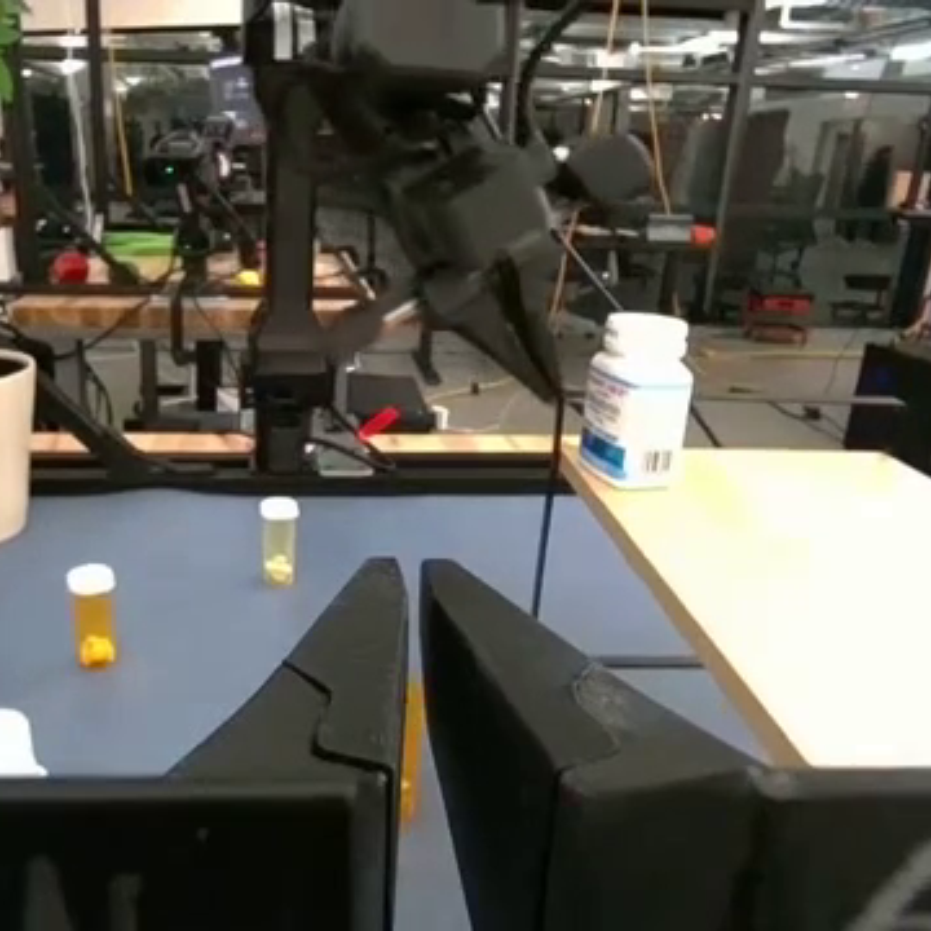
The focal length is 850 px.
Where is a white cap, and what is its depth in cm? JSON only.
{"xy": [91, 580], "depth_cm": 50.2}
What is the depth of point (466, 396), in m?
3.45
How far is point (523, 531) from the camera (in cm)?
72.7
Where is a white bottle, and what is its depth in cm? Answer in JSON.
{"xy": [640, 396], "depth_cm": 41.1}
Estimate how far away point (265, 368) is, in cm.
73.6
